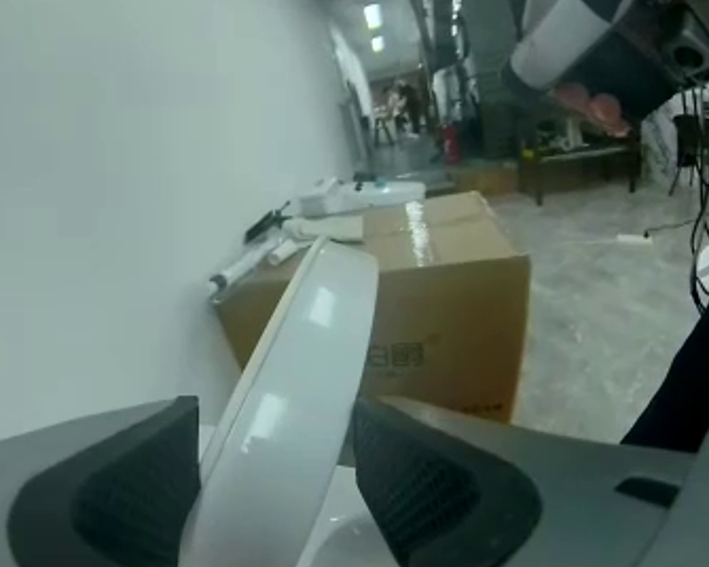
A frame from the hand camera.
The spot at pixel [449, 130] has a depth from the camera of 3.434 m.
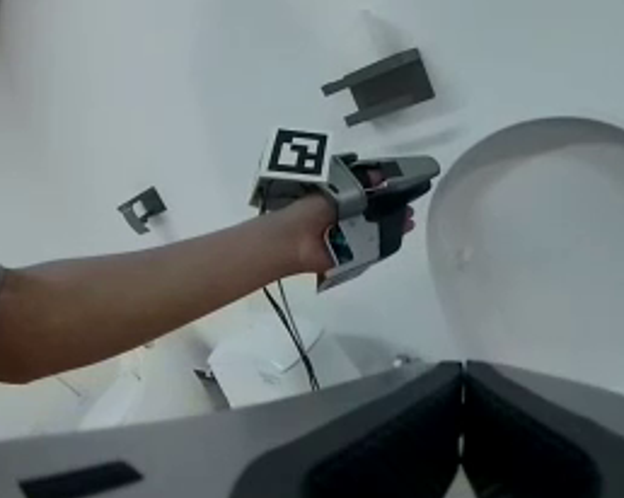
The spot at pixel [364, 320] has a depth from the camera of 1.094 m.
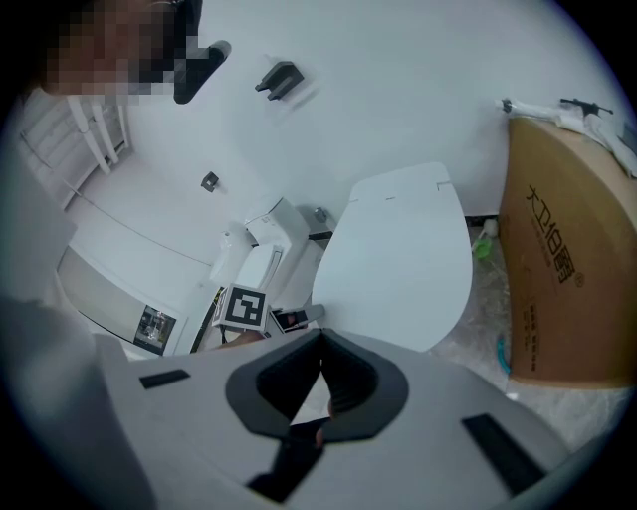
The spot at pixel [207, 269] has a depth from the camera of 1.973 m.
